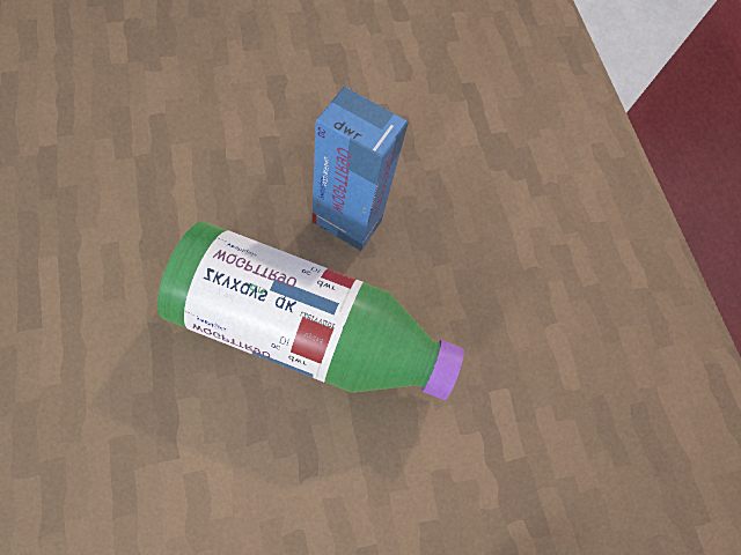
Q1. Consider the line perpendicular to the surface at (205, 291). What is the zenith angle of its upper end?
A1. 30 degrees

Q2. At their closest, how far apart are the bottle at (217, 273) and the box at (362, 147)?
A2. 0.034 m

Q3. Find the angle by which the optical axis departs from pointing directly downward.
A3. 24 degrees

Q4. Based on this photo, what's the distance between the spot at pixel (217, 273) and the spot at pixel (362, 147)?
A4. 0.097 m

